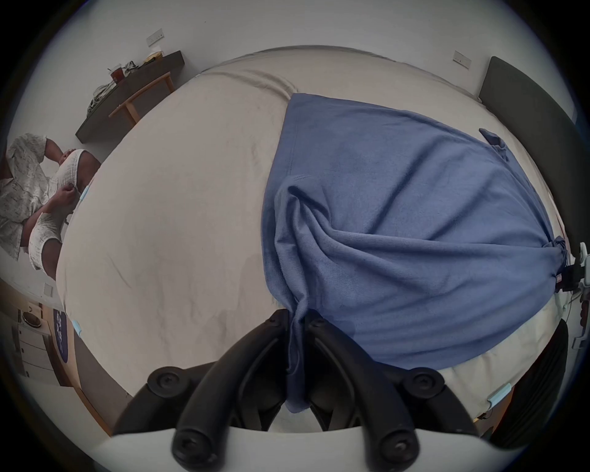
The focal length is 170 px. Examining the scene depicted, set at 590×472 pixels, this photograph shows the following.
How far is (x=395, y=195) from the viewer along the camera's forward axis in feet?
0.50

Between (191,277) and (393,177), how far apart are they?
21.4 centimetres

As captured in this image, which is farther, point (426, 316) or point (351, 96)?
point (351, 96)

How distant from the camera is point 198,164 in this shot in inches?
7.48

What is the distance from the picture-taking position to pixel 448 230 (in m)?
0.13

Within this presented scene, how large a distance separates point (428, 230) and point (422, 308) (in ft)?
0.23

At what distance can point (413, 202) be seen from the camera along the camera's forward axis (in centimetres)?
14.7

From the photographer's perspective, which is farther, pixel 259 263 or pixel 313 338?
pixel 259 263

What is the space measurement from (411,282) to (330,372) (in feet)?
0.31

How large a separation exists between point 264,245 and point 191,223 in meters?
0.08

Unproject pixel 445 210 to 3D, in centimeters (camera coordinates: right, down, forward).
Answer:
(15.8, -2.7, 13.8)

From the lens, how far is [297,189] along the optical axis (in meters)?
0.14

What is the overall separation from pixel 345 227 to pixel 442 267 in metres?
0.10

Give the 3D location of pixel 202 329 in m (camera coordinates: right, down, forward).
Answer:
(-0.072, 0.072, 0.111)

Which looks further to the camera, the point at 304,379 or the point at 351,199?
the point at 351,199

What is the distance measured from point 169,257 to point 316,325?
0.472 feet

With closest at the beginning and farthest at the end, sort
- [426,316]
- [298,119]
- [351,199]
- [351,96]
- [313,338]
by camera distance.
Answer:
[313,338] → [426,316] → [351,199] → [298,119] → [351,96]

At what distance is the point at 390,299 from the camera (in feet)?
0.37

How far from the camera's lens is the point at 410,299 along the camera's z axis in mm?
111

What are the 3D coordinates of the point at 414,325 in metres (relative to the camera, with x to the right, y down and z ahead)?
(0.091, 0.068, 0.102)

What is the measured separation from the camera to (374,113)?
0.21 m

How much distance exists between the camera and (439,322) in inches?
3.87

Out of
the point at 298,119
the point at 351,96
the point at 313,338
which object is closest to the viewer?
the point at 313,338
